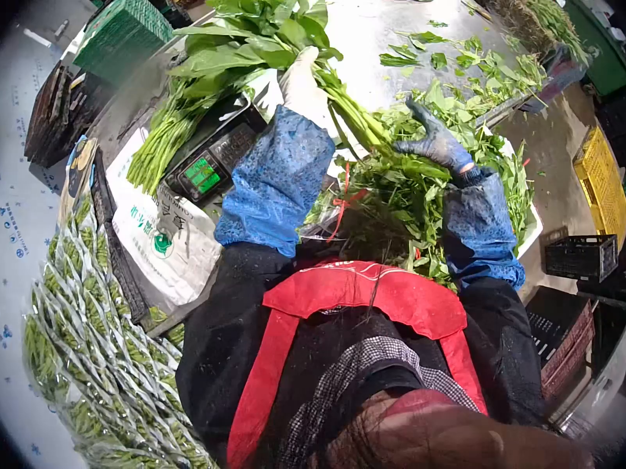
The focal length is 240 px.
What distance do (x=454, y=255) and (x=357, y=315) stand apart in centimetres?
27.6

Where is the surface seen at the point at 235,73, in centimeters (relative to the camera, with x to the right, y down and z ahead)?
(-10.7, -22.0, 26.4)

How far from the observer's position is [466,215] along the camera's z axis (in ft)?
1.000

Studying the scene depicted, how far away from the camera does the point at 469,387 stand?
0.153 metres

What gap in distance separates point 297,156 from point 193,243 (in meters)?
0.520

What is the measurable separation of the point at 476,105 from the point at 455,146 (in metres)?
0.495

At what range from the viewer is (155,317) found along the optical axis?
2.285 ft

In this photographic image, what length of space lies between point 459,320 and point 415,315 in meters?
0.049

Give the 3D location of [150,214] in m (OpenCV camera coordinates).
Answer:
(-0.561, -0.069, 0.694)

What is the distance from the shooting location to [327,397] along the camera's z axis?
0.491 ft

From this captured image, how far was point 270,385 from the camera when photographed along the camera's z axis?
16.9cm

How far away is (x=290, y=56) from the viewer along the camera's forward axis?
0.271m

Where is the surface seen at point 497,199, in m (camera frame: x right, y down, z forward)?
(0.271, -0.052, 0.276)

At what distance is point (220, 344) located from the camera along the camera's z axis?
17.3 centimetres

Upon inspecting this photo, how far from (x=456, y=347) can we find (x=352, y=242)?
468 mm

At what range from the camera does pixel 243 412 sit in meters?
0.144

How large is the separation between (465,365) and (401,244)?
1.500ft

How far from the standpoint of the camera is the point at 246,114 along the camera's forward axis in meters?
0.556
